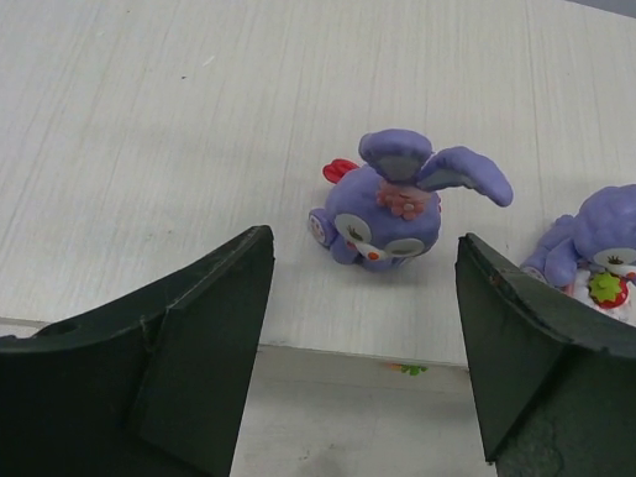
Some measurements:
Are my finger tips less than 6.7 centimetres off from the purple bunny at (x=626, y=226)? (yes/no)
no
